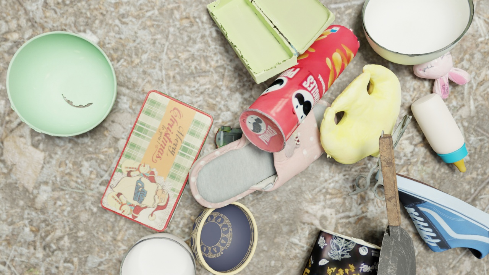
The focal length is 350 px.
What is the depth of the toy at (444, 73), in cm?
59.2
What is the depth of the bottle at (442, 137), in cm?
59.5
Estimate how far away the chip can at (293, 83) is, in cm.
51.3
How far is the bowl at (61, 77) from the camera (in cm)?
53.1
